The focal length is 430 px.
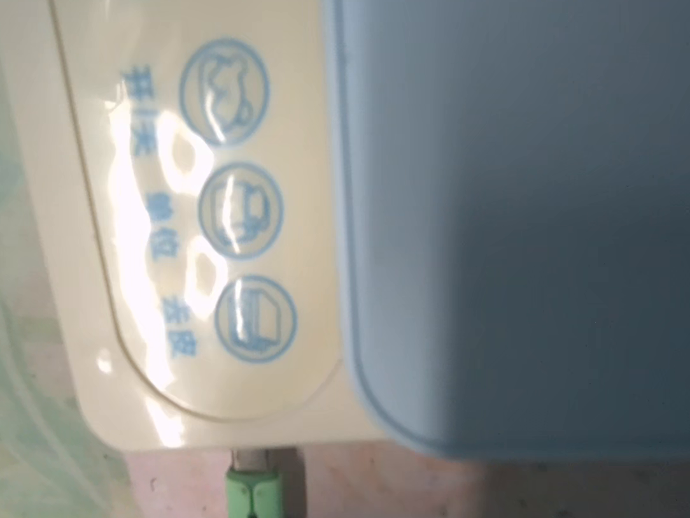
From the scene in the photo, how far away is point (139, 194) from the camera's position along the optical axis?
0.061 metres

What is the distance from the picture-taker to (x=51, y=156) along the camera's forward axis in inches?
2.36

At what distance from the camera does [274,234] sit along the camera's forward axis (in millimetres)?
62

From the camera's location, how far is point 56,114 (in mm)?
59

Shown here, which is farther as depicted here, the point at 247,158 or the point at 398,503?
the point at 398,503

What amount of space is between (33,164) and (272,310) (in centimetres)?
4.3

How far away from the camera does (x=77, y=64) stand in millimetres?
59

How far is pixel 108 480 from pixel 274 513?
0.131ft

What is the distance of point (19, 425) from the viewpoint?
0.081 metres

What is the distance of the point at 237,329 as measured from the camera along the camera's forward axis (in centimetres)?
6.2

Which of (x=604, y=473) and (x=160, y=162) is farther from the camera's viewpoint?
(x=604, y=473)

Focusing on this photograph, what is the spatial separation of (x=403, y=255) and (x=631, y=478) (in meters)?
0.070

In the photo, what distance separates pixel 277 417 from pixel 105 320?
31mm

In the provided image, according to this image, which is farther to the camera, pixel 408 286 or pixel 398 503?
pixel 398 503

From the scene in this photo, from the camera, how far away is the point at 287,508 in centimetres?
8.6

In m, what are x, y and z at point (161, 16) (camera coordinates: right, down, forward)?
(-0.025, -0.031, 0.059)

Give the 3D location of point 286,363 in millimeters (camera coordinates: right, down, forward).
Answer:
(-9, 15, 63)

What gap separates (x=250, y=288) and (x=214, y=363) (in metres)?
0.012

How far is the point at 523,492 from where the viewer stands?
0.089m

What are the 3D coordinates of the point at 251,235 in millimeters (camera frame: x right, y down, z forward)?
(-14, -3, 62)
